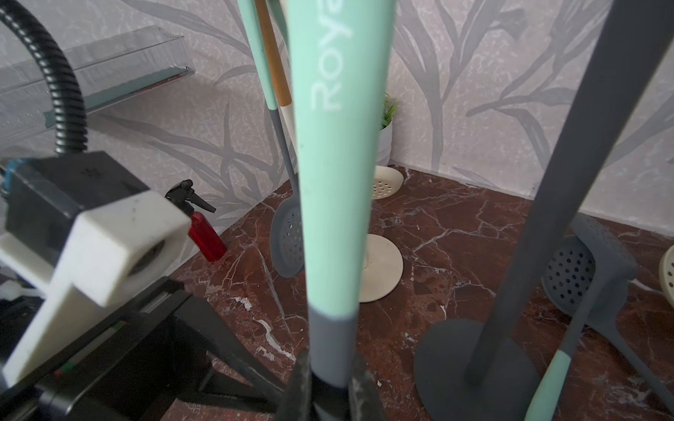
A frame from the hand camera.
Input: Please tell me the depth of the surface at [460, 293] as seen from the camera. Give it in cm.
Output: About 40.1 cm from the camera.
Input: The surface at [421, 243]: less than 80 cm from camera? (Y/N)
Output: Y
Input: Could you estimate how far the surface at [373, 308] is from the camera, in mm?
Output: Maybe 411 mm.
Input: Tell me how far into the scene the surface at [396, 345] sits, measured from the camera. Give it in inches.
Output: It's about 14.4 in away.
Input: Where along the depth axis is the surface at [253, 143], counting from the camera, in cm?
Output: 71.4 cm or so.
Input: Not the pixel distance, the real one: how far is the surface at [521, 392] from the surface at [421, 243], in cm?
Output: 23.4 cm
